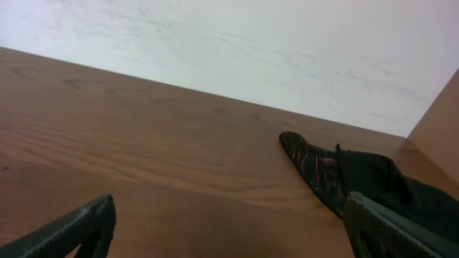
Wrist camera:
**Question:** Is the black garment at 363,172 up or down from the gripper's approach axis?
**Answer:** It's down in the gripper's frame.

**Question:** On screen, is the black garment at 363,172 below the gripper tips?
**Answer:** No.

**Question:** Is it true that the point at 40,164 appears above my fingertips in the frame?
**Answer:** Yes.

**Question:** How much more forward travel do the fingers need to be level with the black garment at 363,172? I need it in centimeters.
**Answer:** The black garment at 363,172: 26.6 cm.

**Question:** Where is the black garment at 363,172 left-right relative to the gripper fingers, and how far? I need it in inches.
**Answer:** Should be 9.4 in to the right.

